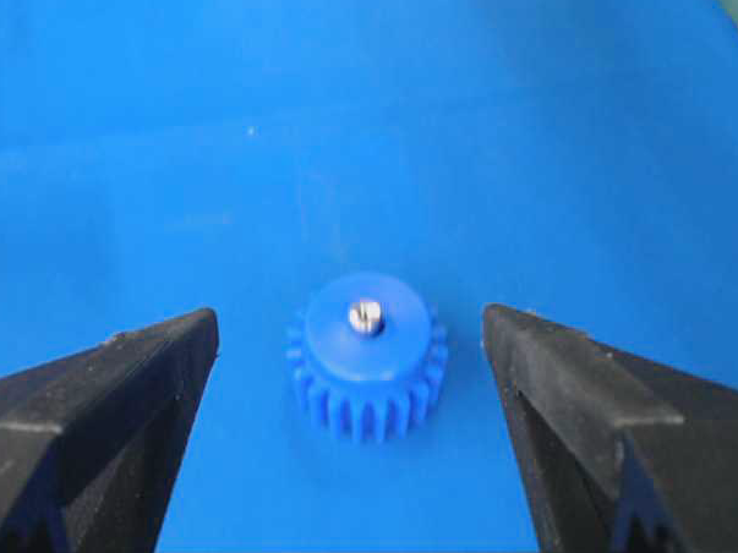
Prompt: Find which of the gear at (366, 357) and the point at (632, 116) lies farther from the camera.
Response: the point at (632, 116)

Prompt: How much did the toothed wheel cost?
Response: Can't tell from the photo

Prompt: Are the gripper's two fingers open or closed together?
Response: Open

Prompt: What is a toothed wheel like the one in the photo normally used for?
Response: Passing on turning motion in a machine

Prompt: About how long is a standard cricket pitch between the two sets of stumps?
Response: About 20 metres

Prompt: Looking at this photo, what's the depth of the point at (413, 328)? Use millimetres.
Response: about 303 mm

